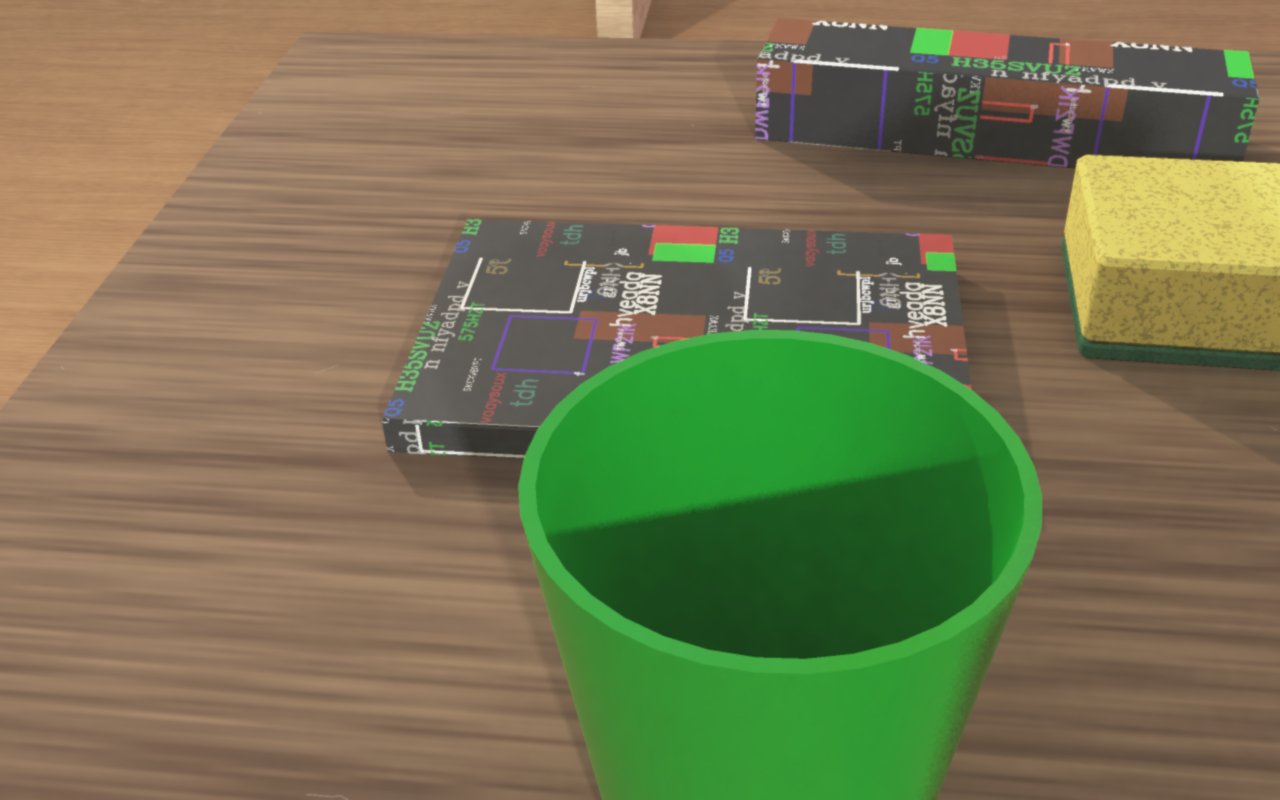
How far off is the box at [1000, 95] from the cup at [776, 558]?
The Euclidean distance from the cup at [776, 558] to the box at [1000, 95] measures 31.0 centimeters.

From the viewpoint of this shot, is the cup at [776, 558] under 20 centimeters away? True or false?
False.

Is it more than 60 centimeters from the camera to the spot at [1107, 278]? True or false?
False.

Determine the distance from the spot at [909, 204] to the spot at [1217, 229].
Measured point to point, the spot at [909, 204] and the spot at [1217, 229] are 12.7 centimeters apart.

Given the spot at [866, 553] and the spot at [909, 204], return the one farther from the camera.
Given the spot at [866, 553] and the spot at [909, 204], the farther one from the lens is the spot at [909, 204].

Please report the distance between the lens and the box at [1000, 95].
The image puts the box at [1000, 95] at a depth of 54.4 centimeters.

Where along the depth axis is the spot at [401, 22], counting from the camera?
The estimated depth of the spot at [401, 22] from the camera is 294.3 centimeters.

